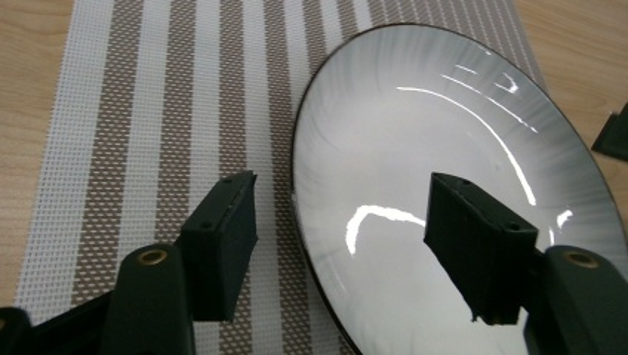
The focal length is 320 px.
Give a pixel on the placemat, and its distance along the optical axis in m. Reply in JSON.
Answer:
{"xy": [148, 111], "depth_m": 0.129}

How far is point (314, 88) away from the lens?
0.125m

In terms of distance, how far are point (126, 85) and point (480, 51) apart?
6.94 inches

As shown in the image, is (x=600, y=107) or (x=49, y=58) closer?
(x=49, y=58)

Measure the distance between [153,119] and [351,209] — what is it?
0.091 meters

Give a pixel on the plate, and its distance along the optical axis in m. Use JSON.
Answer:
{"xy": [445, 148], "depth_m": 0.176}

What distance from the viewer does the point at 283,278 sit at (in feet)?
0.415

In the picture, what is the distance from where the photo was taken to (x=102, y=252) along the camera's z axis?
0.108 metres

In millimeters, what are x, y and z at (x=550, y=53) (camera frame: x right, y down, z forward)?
(196, -103, 265)

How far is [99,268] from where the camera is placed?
0.106m

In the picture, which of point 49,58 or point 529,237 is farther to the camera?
point 49,58

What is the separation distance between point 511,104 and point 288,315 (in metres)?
0.169

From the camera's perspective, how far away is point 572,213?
17.4 cm

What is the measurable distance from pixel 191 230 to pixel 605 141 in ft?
0.618

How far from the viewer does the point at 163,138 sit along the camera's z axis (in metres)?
0.128

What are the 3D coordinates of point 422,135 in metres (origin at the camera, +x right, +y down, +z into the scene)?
(0.059, -0.023, 0.174)

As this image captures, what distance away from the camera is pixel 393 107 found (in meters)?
0.170

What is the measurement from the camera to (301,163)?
123 mm

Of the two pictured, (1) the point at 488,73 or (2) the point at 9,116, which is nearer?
(2) the point at 9,116
